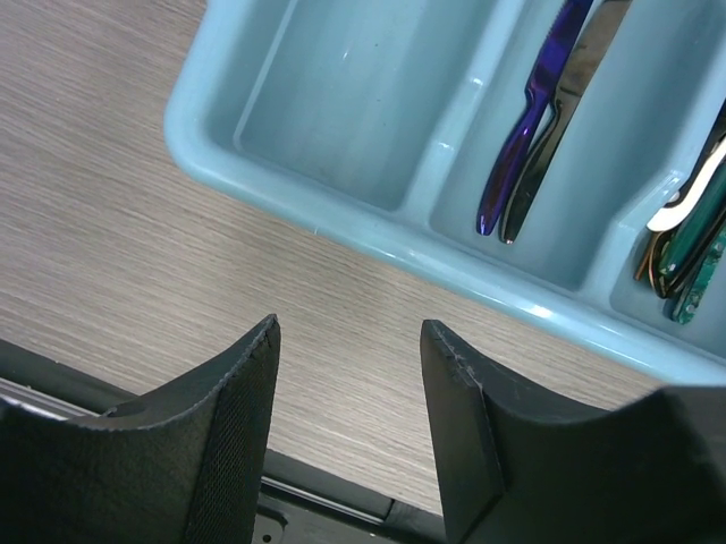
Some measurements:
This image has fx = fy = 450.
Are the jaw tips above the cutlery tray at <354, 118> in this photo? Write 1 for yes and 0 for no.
0
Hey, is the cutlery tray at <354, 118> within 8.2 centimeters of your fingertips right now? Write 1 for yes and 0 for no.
0
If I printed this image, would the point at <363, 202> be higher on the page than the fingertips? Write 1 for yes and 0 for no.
1
